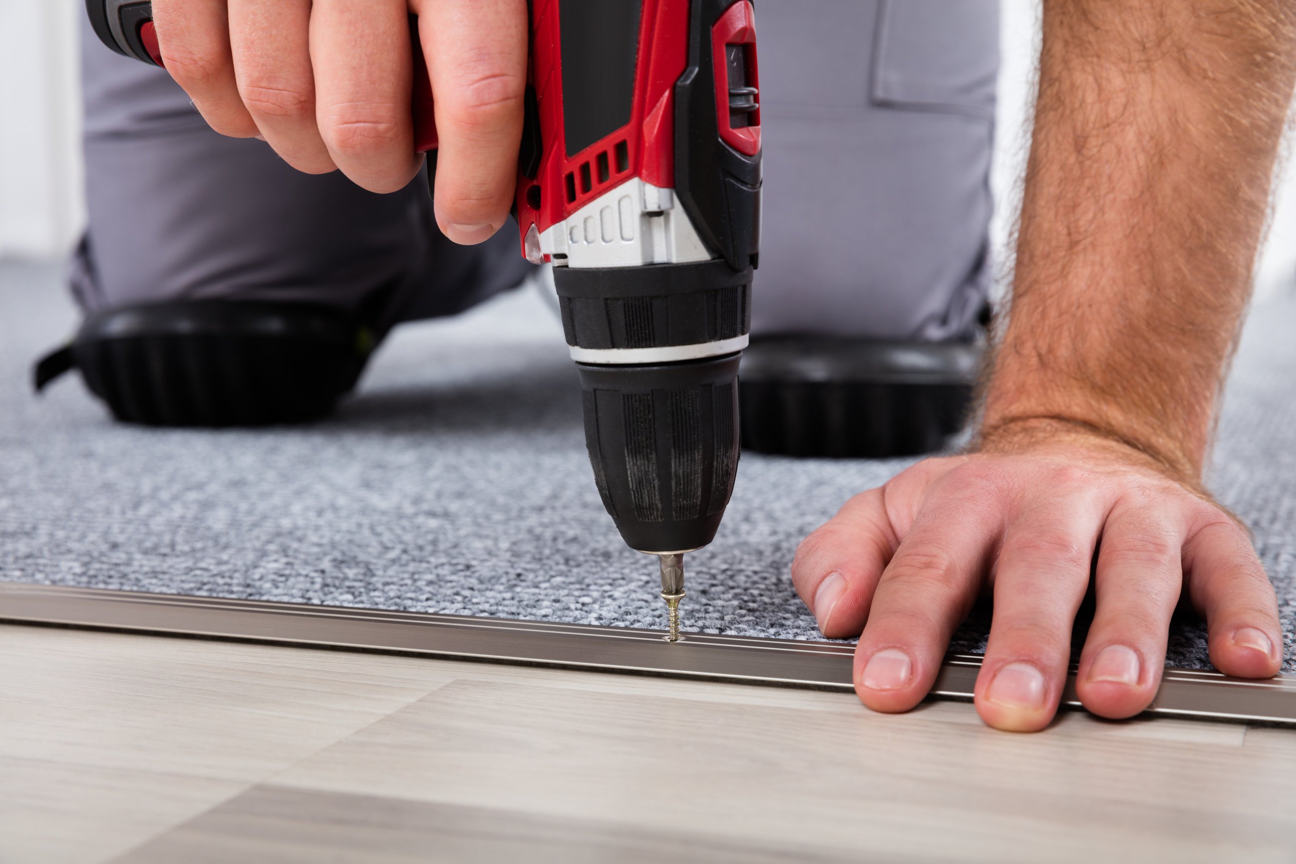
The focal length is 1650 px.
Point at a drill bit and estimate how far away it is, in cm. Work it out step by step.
Pixel: (673, 591)
Opposite edges: (672, 554), (673, 641)
Size in the image = √((673 - 672)² + (641 - 554)²) = 87 px
Real size ≈ 2.1 cm
Depth = focal length · real size / size in the image = 1650 · 2.1 / 87 = 39.8 cm
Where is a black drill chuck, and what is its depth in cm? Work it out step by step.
Pixel: (660, 393)
Opposite edges: (652, 266), (670, 550)
Size in the image = √((670 - 652)² + (550 - 266)²) = 285 px
Real size ≈ 6.5 cm
Depth = focal length · real size / size in the image = 1650 · 6.5 / 285 = 37.6 cm
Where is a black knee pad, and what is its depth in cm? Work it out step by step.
Pixel: (217, 360)
Opposite edges: (38, 363), (367, 357)
Size in the image = √((367 - 38)² + (363 - 357)²) = 329 px
Real size ≈ 15.0 cm
Depth = focal length · real size / size in the image = 1650 · 15.0 / 329 = 75.2 cm
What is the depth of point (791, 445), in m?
0.686
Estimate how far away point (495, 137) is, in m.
0.394
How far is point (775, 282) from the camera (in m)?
0.707
